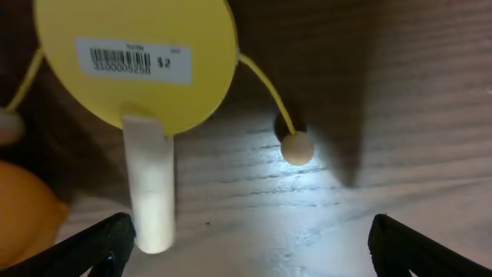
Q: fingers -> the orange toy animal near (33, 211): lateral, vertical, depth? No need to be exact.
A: 6 cm to the left, 2 cm up and 2 cm back
